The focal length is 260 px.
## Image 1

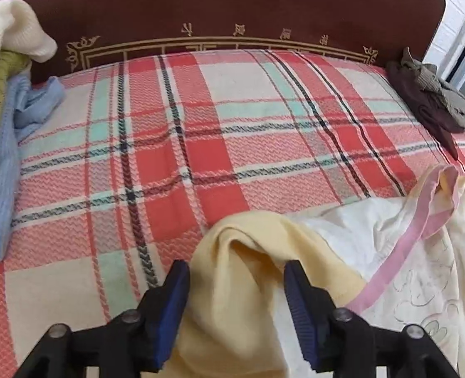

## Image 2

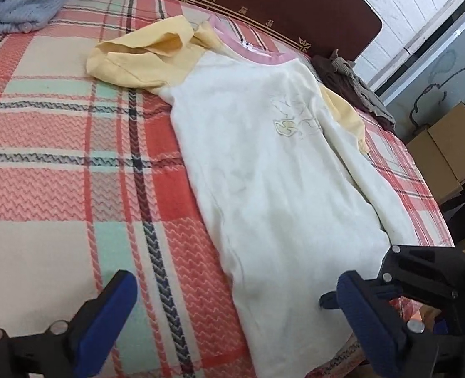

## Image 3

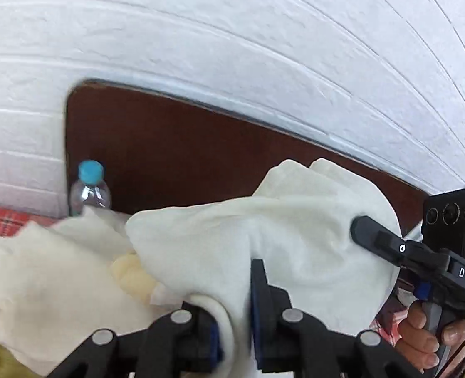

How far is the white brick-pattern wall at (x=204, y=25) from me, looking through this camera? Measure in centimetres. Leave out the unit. 24.1
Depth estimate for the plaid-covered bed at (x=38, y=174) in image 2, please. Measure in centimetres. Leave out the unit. 11.4
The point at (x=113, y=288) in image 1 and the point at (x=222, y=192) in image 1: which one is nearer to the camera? point at (x=113, y=288) in image 1
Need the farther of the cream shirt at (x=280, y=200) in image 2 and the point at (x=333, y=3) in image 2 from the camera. point at (x=333, y=3) in image 2
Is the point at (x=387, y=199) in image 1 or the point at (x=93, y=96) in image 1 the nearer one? point at (x=387, y=199) in image 1
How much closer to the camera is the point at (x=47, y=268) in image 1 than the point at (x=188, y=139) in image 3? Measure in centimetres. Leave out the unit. 19.4
